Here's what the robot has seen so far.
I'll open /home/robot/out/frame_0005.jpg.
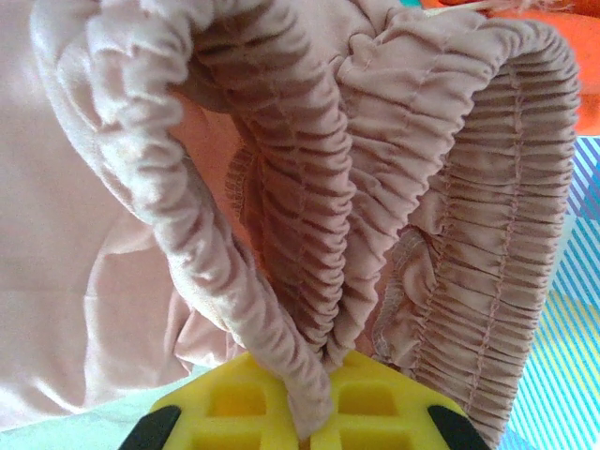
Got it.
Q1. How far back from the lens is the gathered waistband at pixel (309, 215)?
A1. 0.074 m

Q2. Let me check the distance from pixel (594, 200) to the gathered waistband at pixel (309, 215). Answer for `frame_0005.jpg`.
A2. 0.459 m

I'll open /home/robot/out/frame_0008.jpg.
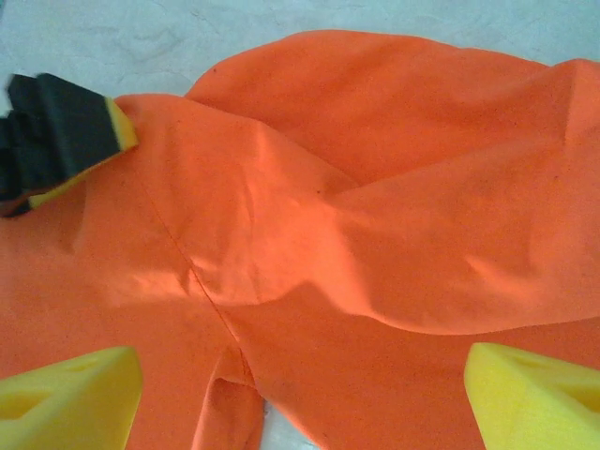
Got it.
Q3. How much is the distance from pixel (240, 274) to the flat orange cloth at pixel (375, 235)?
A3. 0.099 m

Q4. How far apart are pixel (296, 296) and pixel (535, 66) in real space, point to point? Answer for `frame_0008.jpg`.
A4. 0.222 m

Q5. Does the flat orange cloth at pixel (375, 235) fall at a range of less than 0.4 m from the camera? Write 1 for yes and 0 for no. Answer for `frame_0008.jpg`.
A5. 1

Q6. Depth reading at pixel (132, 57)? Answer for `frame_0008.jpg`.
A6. 0.390 m

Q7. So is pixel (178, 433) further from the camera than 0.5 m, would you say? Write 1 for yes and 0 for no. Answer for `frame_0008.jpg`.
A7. 0

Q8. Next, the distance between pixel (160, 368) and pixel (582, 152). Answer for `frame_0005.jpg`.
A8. 0.504 m

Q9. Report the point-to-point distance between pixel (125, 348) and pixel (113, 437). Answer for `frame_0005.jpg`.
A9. 0.088 m

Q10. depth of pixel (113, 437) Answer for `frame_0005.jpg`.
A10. 0.329 m

